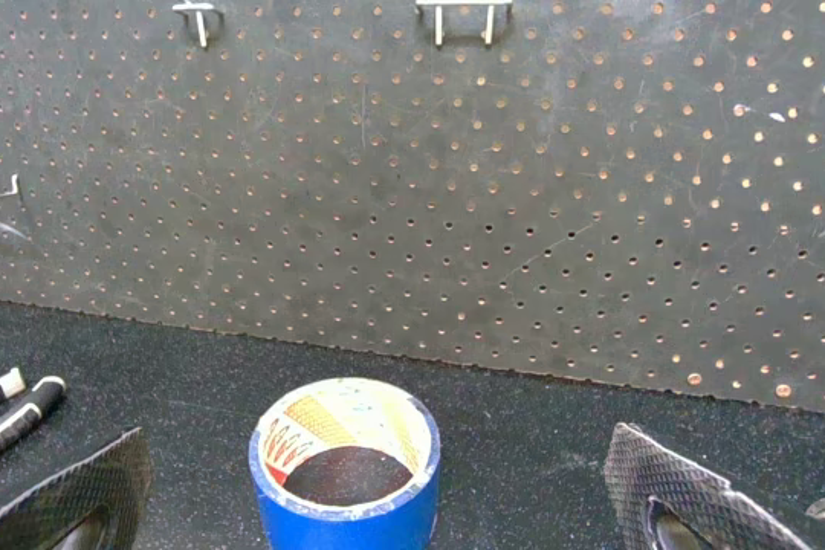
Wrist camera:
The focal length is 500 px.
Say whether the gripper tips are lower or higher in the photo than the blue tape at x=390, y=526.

higher

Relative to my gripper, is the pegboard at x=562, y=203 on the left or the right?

right

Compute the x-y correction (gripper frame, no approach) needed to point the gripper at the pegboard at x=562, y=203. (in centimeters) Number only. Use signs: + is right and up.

[11.0, -3.2]

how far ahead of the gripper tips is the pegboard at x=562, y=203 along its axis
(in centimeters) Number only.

22.6

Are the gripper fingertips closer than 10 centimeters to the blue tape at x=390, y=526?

no

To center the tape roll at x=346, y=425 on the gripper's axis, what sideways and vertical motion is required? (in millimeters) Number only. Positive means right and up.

[-22, -134]

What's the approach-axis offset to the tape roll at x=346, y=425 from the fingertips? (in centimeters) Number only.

13.8

